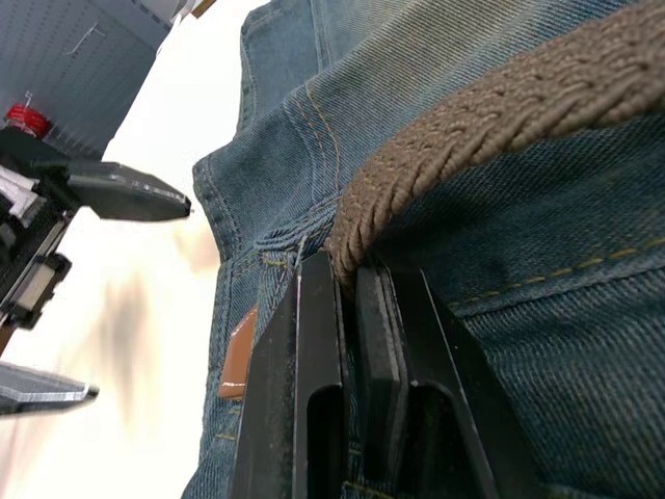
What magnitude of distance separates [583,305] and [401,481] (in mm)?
43

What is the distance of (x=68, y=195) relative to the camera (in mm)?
178

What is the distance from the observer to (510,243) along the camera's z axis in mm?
83

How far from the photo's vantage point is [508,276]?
0.08m

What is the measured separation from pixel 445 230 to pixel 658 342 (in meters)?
0.04

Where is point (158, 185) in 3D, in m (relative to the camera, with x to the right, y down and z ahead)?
(-0.069, -0.024, 0.162)

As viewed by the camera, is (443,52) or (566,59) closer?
(566,59)

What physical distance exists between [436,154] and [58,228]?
18.2cm

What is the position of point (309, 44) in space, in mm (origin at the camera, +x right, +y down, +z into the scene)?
(-13, -116, 233)

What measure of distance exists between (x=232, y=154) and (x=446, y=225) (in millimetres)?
109

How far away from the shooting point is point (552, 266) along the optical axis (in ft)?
0.25

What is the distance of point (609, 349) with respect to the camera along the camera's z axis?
0.07m

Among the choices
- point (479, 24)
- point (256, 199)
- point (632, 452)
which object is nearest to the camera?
point (632, 452)

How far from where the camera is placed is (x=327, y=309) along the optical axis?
68 millimetres

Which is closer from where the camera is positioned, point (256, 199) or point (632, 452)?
point (632, 452)

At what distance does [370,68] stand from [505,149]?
88 millimetres

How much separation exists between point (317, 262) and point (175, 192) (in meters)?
0.10

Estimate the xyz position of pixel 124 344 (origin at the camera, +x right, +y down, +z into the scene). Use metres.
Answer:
(-0.128, 0.061, 0.248)

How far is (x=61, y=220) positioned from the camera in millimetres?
182

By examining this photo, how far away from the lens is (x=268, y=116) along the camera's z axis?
0.514 ft

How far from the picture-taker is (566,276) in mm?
73

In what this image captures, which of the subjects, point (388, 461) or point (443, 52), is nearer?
point (388, 461)

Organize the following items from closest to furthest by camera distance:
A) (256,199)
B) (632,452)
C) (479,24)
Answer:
(632,452), (479,24), (256,199)
